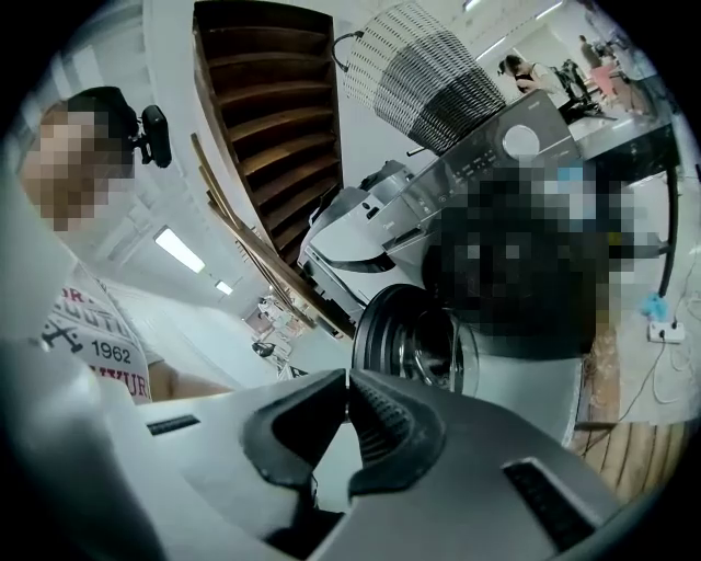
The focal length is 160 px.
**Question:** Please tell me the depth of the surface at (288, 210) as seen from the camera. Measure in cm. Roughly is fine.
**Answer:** 154

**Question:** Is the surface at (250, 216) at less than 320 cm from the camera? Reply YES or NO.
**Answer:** YES

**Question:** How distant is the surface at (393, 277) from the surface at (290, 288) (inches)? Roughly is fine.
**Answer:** 51

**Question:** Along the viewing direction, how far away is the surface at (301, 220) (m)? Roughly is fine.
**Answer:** 1.82

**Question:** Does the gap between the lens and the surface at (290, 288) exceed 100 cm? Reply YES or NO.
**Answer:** YES

